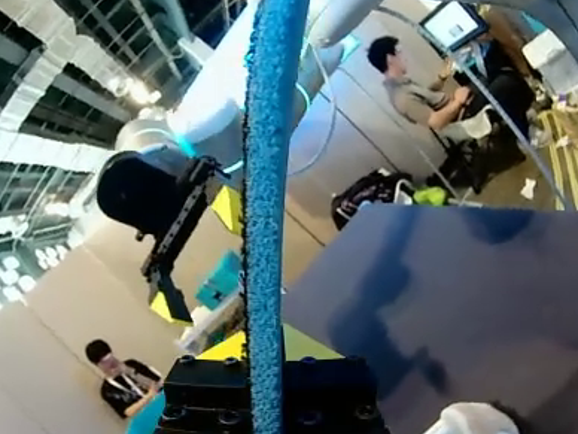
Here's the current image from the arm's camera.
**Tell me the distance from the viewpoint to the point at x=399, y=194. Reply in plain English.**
Maybe 163 centimeters.

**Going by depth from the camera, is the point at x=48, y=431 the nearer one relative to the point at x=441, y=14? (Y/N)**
Y

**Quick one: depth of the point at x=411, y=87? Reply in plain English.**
About 175 centimeters from the camera.

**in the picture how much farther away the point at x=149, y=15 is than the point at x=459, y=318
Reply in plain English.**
Around 422 centimeters deeper.

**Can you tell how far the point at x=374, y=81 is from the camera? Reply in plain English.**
That's 196 centimeters.

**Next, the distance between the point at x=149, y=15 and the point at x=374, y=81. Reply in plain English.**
Estimated: 501 centimeters.

